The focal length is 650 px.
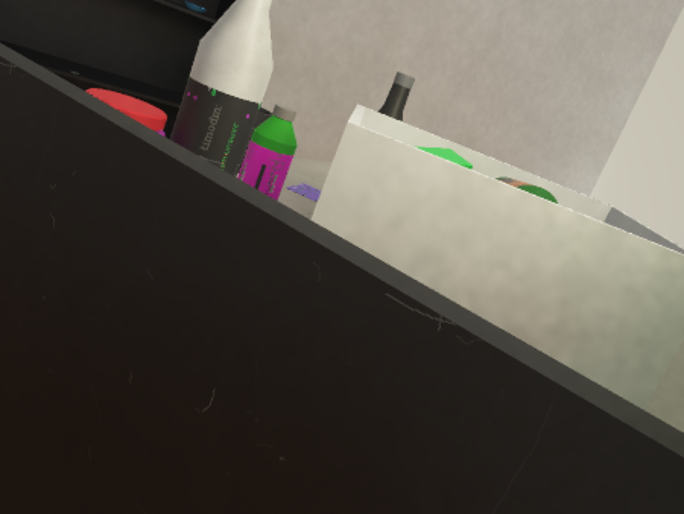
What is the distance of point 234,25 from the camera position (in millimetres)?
623

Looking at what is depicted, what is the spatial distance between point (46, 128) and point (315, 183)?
33.33 inches

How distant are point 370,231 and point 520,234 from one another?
0.149 metres

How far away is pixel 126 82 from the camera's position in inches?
82.30

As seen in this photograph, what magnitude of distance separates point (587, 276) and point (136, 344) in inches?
19.15

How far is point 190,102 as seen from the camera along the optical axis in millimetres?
642

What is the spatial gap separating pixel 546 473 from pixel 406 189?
0.451 metres

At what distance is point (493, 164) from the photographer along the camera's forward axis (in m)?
0.899

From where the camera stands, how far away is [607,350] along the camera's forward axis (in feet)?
2.170

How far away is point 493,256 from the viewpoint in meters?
0.640

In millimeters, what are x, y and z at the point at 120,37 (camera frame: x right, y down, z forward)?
(-718, -718, 2125)

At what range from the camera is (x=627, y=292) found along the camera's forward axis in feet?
2.109

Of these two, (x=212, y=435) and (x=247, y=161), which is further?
(x=247, y=161)

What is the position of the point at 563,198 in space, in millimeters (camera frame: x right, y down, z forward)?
(315, -84, 907)

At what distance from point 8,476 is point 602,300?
53.5cm

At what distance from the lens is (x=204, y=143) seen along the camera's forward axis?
64.6 centimetres

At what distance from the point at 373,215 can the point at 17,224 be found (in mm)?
361

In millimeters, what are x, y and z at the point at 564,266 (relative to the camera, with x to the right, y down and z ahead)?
(223, 9, 639)

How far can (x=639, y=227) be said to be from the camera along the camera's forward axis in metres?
0.806
